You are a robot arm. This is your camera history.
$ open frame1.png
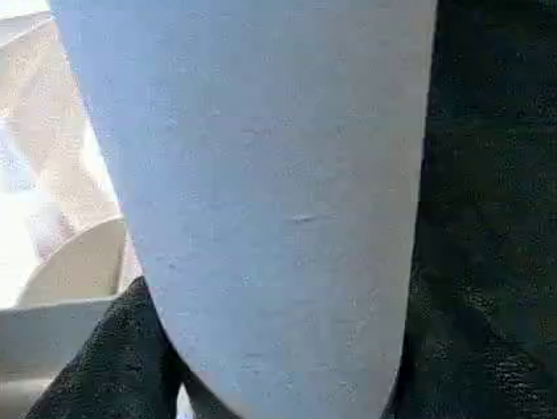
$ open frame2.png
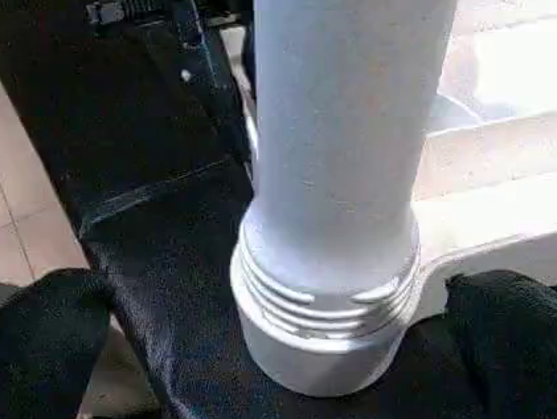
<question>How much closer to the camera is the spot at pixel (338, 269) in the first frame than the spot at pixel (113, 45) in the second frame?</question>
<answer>24.0 centimeters.</answer>
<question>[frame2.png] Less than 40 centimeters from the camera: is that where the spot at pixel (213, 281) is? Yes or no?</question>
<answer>Yes.</answer>
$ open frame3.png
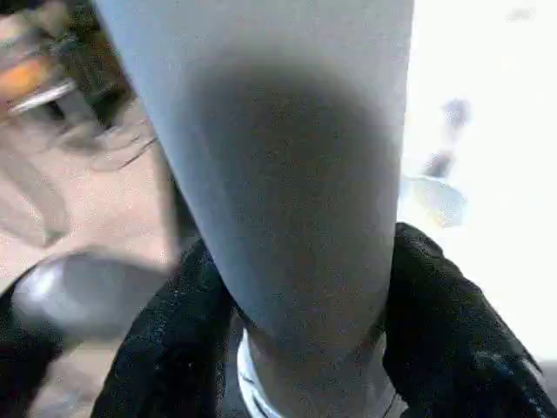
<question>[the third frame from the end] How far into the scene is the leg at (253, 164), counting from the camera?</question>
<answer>Roughly 5.9 centimeters.</answer>
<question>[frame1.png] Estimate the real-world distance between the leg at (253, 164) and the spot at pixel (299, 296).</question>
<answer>Roughly 2.0 centimeters.</answer>
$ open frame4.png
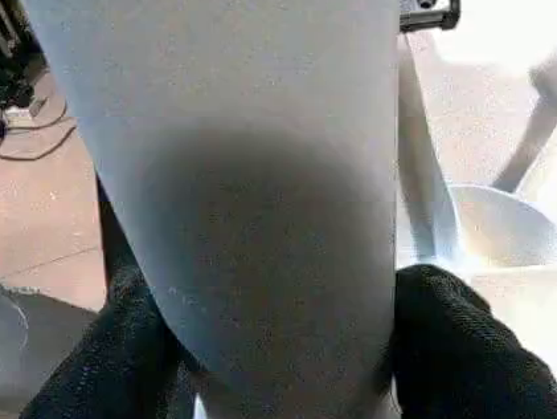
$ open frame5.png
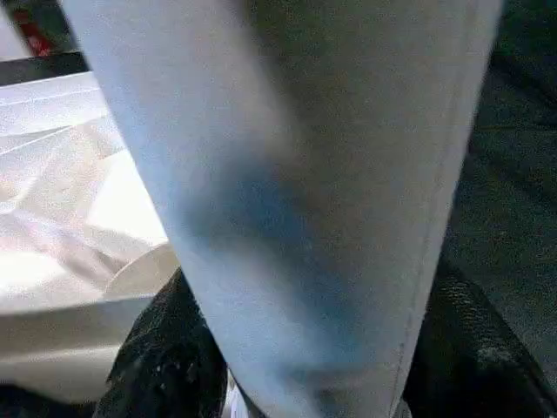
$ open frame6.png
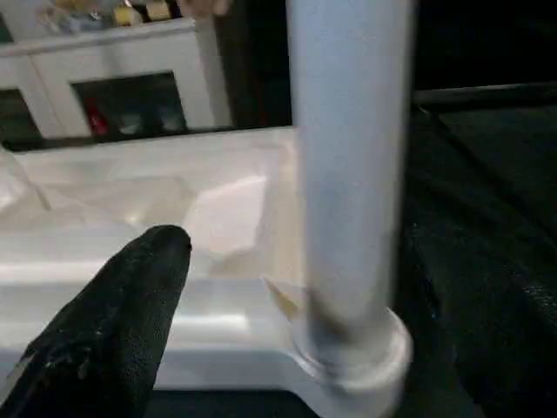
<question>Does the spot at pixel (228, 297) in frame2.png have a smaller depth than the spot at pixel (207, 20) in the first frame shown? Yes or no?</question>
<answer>No.</answer>
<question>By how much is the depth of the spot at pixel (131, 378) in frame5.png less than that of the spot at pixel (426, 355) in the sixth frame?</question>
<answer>11.5 centimeters.</answer>
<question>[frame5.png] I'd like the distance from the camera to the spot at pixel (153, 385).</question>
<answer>Roughly 6.1 centimeters.</answer>
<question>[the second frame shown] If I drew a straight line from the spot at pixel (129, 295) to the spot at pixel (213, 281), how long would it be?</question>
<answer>Roughly 3.1 centimeters.</answer>
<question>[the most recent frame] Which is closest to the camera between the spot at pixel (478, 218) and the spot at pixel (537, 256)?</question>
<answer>The spot at pixel (537, 256).</answer>
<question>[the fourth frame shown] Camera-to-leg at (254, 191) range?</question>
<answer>Roughly 6.1 centimeters.</answer>
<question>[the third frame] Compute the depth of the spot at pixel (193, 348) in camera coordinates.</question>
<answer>Roughly 6.6 centimeters.</answer>
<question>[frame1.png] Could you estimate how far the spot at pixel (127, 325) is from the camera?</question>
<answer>Roughly 8.2 centimeters.</answer>
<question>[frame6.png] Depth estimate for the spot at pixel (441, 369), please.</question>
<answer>Roughly 16.7 centimeters.</answer>
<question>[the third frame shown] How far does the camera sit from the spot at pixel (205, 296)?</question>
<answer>Roughly 7.4 centimeters.</answer>
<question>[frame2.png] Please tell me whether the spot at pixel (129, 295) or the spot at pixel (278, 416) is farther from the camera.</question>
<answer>The spot at pixel (129, 295).</answer>
